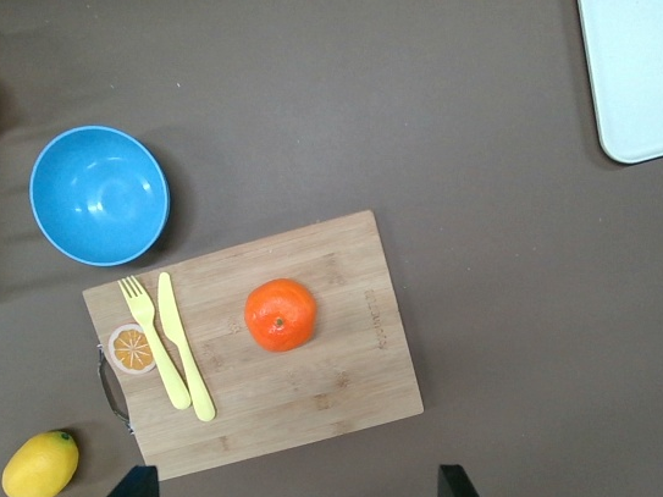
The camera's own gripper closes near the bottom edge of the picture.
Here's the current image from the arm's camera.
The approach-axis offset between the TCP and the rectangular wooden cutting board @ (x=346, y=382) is 37 centimeters.
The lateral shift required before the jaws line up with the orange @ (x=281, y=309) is 4 centimeters left.
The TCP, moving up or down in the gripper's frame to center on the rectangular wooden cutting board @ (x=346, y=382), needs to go 7 centimeters down.
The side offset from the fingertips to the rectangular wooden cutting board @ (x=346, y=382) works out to 3 centimeters right.
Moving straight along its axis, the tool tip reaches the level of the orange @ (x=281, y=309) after 31 centimeters.
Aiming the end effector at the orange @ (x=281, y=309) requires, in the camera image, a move up.
